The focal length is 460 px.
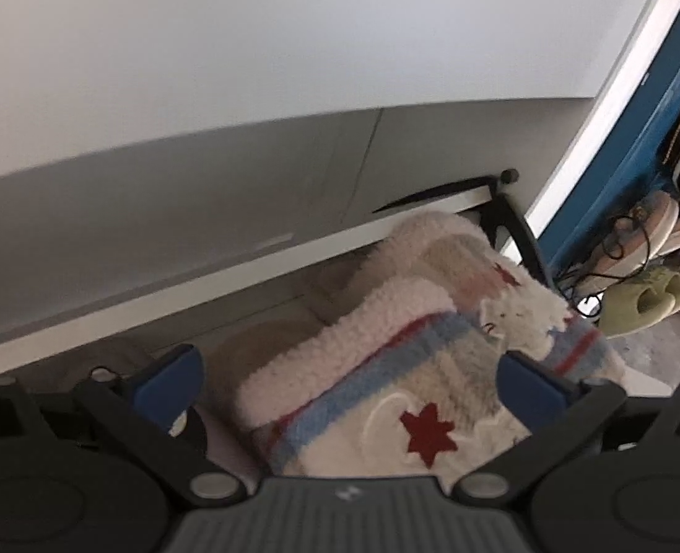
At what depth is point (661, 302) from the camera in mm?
621

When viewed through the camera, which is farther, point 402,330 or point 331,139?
point 331,139

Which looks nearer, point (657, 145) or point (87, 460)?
point (87, 460)

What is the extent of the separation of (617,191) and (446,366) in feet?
1.844

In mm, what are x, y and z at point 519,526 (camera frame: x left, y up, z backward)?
(-25, -35, -54)

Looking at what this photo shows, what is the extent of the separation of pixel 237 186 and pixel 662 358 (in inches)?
60.40

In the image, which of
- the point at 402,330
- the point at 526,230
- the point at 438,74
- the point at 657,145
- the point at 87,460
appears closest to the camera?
the point at 87,460

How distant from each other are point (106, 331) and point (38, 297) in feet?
0.657

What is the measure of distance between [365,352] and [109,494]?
0.140m

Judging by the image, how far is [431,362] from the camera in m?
0.187

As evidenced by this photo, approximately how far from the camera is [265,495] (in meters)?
0.064

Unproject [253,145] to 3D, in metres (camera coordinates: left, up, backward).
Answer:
(0.067, 0.101, -0.347)

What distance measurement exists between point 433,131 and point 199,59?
318mm

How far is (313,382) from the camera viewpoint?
7.36 inches

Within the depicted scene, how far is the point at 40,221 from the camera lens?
270 millimetres

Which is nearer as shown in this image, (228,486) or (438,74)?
(228,486)

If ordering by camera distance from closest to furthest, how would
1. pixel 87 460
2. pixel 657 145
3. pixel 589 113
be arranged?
1. pixel 87 460
2. pixel 589 113
3. pixel 657 145

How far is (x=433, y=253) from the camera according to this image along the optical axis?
0.811 ft

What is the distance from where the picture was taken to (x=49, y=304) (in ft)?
1.064

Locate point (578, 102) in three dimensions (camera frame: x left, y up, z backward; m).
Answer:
(-0.159, 0.114, -0.264)

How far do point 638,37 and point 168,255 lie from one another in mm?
395

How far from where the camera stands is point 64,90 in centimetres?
7.2

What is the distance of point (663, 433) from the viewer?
0.065 m
